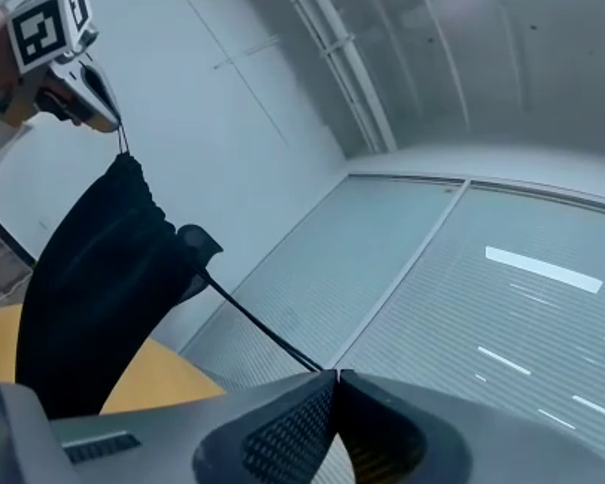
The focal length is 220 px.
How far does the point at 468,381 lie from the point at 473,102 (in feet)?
6.688

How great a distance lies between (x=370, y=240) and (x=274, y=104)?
1408 millimetres

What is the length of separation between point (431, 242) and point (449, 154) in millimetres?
868

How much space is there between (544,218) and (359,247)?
37.21 inches

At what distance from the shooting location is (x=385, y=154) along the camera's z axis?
1.873 m

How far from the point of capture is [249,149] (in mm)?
1721

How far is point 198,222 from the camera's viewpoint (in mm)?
1616

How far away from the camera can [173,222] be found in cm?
154.4

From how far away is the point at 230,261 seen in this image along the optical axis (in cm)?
172.7

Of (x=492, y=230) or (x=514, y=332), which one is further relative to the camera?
(x=492, y=230)

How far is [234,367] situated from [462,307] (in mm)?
1173

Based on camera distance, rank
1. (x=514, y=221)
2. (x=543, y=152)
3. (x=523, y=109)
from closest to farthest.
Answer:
(x=514, y=221) < (x=543, y=152) < (x=523, y=109)

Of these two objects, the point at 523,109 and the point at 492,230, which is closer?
the point at 492,230

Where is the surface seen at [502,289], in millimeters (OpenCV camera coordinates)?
(721, 167, 608)

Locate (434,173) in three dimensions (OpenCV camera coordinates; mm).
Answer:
(844, -466, 1284)

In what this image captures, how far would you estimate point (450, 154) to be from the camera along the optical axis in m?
1.342

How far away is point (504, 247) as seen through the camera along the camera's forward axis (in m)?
0.704

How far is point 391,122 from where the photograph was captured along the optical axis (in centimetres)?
182.8

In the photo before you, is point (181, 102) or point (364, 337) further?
point (181, 102)

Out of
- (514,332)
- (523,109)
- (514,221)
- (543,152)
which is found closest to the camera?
(514,332)

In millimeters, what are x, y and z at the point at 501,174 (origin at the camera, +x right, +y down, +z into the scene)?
(1099, -409, 951)

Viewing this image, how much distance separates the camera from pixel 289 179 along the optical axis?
190.1cm

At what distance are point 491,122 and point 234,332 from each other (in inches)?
97.21
